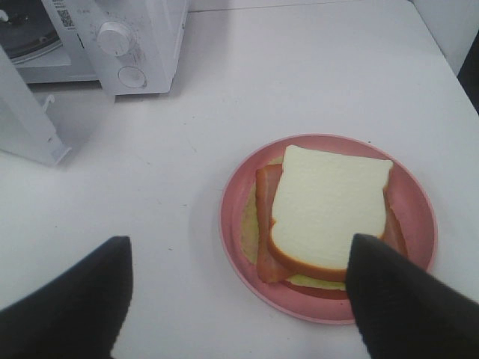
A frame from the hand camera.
How far should the hand move laterally to line up with the sandwich at (329, 209) (centimetres)?

Right: 8.7 cm

How far should the end effector advance along its axis to be level with the sandwich at (329, 209) (centimetres)?

20.5 cm

